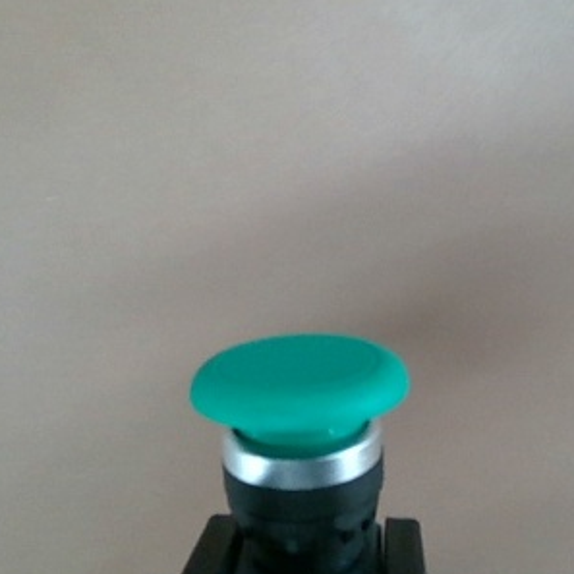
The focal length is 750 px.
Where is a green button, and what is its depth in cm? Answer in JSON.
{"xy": [298, 395], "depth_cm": 12.6}
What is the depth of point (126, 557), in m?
0.500
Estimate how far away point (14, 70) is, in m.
0.424
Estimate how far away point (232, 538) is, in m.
0.149
